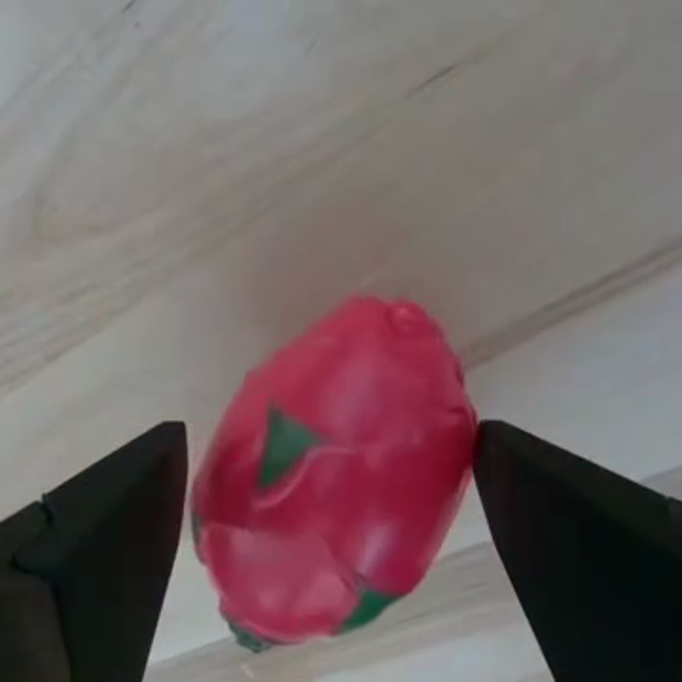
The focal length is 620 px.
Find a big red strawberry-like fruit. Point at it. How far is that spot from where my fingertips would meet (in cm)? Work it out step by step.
Where the fingertips would meet: at (336, 453), depth ≈ 11.0 cm
Big red strawberry-like fruit: at (332, 482), depth ≈ 9.8 cm
Ahead = object depth - fingertip depth = 9.8 - 11.0 = -1.2 cm
Right of the fingertips ≈ -0.2 cm
Down from the fingertips ≈ 0.3 cm
Distance = √(ahead² + right² + down²) = √((-1.2)² + (-0.2)² + 0.3²) = 1.3 cm
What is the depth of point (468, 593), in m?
0.155
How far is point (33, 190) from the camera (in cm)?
12.9
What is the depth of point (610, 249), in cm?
11.3
